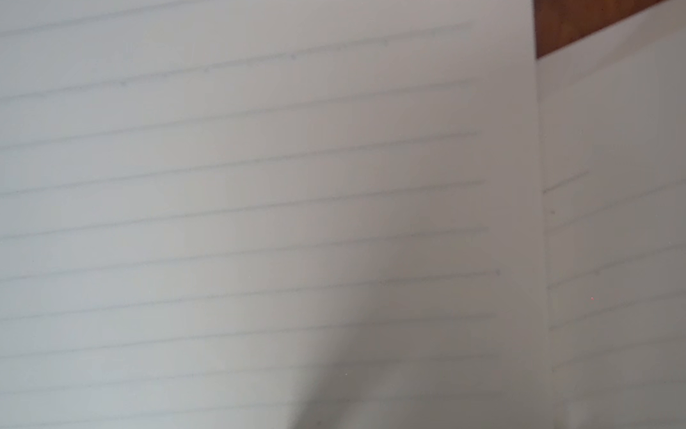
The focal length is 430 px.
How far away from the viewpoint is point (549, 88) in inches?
2.75

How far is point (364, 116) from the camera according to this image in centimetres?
7.9

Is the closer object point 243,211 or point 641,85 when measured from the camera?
point 641,85

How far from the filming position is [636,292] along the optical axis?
7.2 centimetres

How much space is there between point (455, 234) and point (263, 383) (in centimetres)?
5.2

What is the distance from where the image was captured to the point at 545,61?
69mm

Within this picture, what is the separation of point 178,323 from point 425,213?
5.7 cm

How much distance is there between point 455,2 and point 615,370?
0.072m

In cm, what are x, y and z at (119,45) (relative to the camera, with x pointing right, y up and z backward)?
(-3.8, 2.8, -8.8)

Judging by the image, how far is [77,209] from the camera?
0.321ft

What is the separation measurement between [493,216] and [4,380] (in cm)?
11.3

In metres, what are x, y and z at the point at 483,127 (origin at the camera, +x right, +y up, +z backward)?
(0.025, 0.014, -0.074)

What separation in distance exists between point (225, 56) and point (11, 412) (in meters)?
0.093

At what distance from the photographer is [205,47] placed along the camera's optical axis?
0.084 m

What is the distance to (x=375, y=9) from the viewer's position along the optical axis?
0.245 ft

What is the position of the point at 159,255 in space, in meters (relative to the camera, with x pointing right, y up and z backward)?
(-0.035, -0.008, -0.096)

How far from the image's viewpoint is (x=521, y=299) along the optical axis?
7.9cm

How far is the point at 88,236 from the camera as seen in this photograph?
9.9 cm

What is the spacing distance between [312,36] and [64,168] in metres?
0.054
